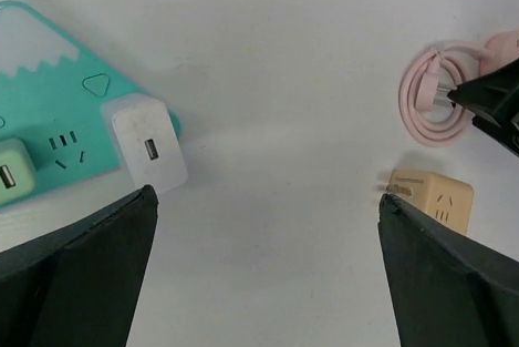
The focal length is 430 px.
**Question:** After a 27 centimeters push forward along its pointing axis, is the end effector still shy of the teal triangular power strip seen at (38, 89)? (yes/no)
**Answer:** No.

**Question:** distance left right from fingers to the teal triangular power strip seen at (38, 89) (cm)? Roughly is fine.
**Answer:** 15 centimeters left.

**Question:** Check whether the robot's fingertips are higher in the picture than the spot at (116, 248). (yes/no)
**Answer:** Yes.

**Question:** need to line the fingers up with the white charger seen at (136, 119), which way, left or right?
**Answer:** Left.

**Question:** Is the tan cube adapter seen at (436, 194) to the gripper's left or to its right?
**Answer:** Right.

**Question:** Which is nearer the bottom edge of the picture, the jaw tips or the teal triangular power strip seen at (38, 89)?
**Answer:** The jaw tips.

